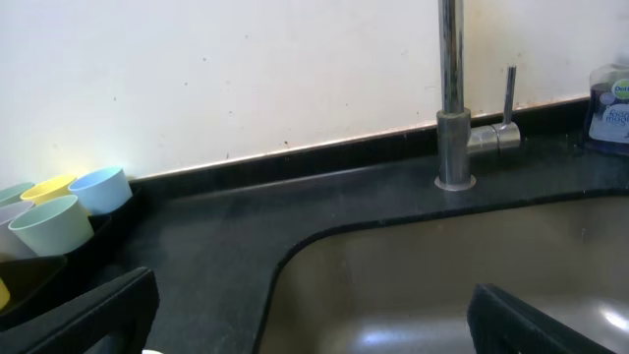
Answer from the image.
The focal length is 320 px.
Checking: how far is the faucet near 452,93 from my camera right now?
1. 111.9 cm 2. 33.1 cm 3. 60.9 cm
2

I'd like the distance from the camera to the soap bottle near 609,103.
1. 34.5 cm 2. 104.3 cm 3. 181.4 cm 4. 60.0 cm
1

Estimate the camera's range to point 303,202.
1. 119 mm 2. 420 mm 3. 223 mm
2

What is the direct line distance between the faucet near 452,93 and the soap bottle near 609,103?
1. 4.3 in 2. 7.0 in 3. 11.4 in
2

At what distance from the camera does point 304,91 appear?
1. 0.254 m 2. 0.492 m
2

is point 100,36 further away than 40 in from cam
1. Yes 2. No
2

